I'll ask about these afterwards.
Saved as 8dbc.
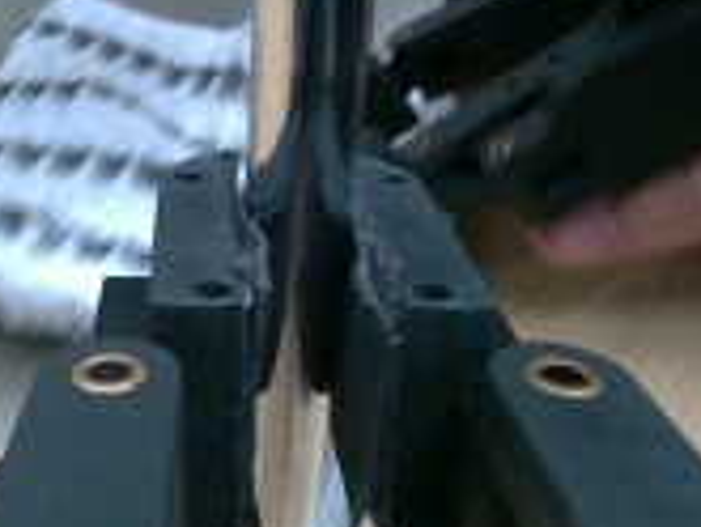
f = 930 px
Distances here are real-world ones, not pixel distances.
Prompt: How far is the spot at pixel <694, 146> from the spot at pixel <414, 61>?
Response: 8.5 cm

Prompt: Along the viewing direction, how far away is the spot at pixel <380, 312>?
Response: 8.3 cm

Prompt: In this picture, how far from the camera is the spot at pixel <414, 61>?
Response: 26.3 cm

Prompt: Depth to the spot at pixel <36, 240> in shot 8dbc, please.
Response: 21.7 cm

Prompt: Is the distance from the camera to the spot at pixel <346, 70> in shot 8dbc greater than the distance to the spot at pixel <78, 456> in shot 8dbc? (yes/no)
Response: yes

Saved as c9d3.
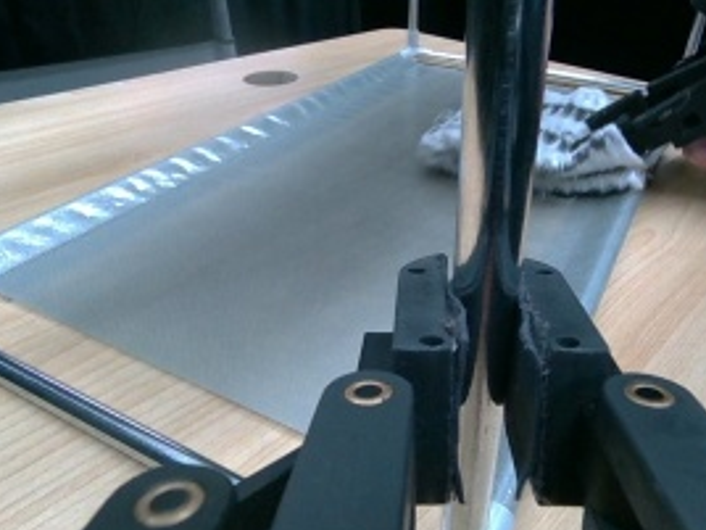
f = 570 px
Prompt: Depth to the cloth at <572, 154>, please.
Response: 32.8 cm

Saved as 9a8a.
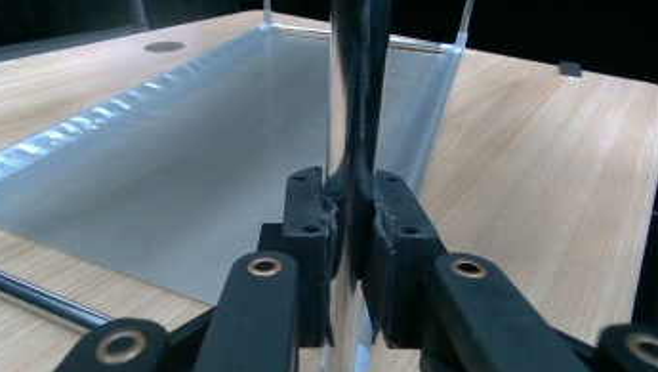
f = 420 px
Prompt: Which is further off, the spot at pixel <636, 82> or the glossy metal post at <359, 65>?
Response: the spot at pixel <636, 82>

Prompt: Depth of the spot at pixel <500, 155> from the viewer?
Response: 31.1 cm

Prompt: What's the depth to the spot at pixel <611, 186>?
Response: 28.1 cm

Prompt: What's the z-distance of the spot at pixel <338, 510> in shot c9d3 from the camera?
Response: 5.4 cm

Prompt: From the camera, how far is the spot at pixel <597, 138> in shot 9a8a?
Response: 34.2 cm

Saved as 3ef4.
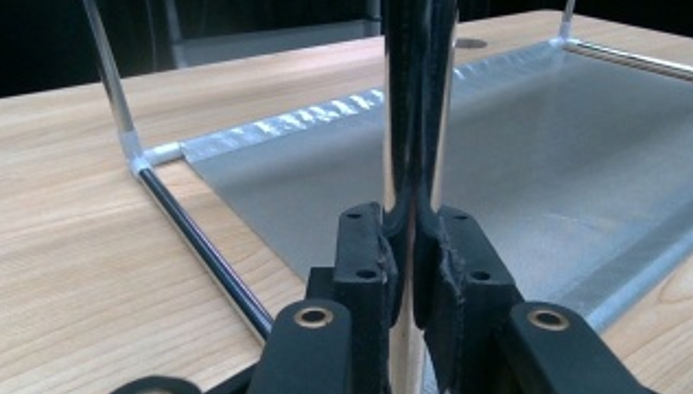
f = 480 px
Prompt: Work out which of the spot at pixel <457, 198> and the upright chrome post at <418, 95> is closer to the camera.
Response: the upright chrome post at <418, 95>

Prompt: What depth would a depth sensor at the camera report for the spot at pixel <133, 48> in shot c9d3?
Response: 179.0 cm

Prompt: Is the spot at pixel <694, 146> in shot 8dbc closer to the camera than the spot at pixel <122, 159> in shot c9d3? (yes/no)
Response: yes

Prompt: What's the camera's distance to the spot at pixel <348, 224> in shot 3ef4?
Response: 9.6 cm

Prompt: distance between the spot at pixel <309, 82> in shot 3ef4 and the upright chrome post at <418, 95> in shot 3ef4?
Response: 40.5 cm

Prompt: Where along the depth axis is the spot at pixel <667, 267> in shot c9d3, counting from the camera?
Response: 26.5 cm

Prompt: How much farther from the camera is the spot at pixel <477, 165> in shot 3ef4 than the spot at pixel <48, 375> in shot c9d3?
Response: 8.6 cm

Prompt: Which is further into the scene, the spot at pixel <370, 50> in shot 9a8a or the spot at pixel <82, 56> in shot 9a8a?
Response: the spot at pixel <82, 56> in shot 9a8a

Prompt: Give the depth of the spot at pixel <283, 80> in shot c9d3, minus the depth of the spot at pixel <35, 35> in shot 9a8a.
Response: -98.8 cm

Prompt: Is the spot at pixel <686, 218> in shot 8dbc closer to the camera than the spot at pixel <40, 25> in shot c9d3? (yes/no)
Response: yes

